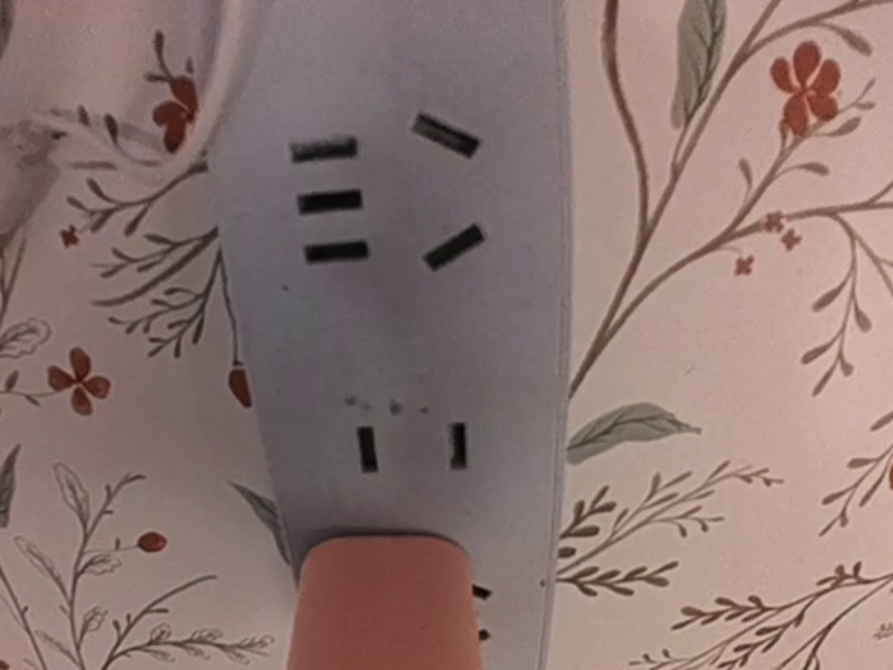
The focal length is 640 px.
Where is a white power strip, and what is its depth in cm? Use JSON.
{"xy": [391, 154], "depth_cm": 7.0}
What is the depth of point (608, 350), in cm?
10.9
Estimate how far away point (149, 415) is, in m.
0.123
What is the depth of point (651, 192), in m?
0.095
